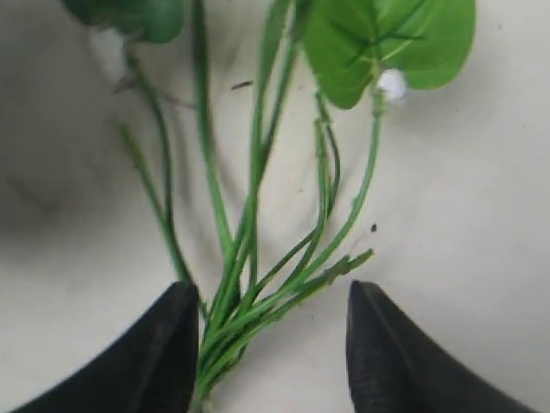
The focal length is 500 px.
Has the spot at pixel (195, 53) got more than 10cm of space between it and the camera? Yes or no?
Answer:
Yes.
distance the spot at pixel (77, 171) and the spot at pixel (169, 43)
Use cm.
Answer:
6.3cm.
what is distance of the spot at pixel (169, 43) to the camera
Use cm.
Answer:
20.1cm.
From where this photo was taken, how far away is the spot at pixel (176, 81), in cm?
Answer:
20.7cm.
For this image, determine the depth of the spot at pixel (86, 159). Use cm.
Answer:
20.1cm.
